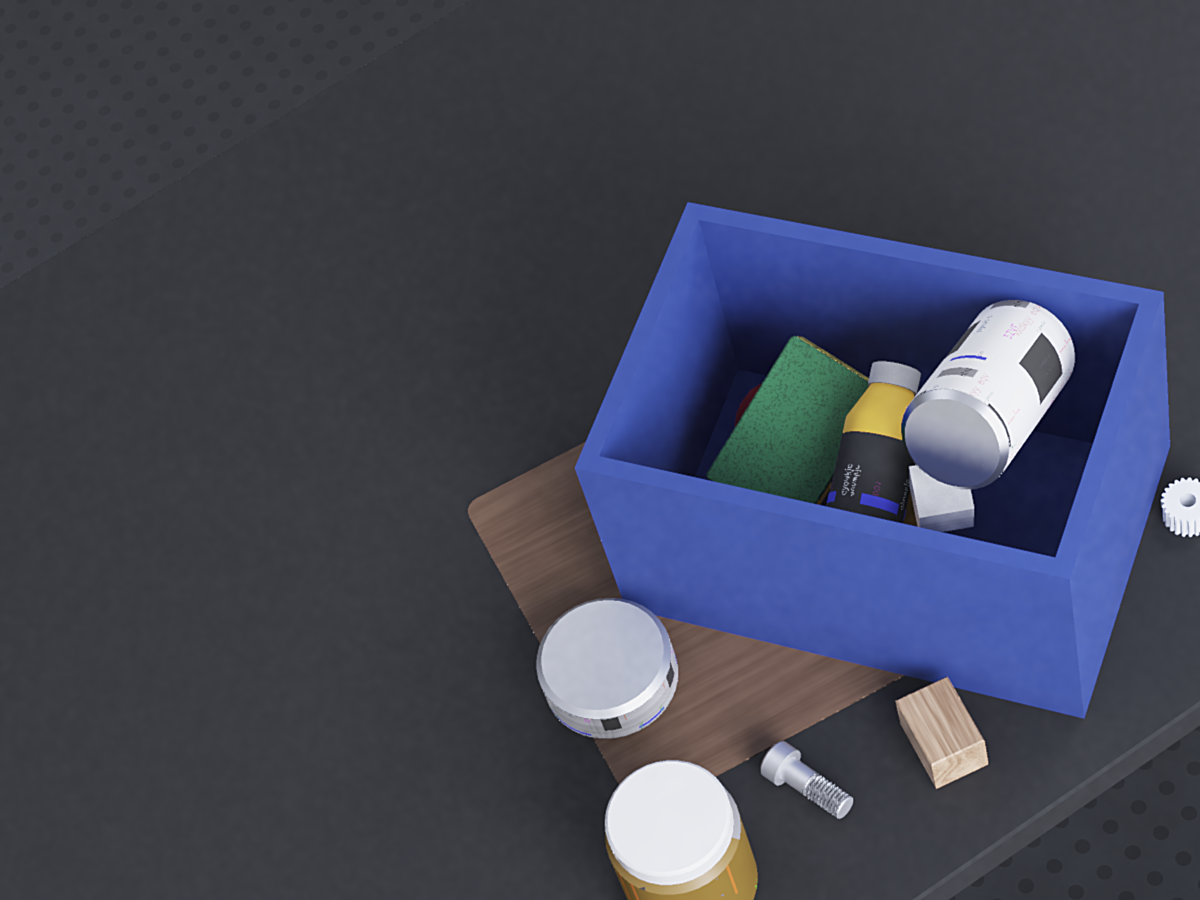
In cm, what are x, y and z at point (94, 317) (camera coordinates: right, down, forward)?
(-35.9, -9.4, 207.5)

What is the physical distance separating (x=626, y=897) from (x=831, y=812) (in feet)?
0.44

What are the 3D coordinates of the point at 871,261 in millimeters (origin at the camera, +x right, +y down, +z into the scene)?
(165, -115, 1775)

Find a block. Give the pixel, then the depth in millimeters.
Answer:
(939, 504), 1712 millimeters

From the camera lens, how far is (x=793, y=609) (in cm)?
177.9

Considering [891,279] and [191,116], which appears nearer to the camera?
[891,279]

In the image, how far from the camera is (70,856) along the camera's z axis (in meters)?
1.84

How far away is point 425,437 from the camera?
1966 millimetres

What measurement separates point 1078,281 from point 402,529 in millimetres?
485

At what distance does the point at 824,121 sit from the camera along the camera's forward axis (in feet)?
6.72

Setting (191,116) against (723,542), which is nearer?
(723,542)

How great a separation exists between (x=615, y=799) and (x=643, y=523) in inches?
6.77

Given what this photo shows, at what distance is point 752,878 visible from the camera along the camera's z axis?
67.92 inches

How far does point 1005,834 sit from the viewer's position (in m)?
1.73

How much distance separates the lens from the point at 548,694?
1804 millimetres

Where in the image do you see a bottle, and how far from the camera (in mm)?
(876, 447), 1741 mm

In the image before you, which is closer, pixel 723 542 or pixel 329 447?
pixel 723 542

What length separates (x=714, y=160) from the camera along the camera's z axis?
2.05 m

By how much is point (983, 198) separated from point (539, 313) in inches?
12.30
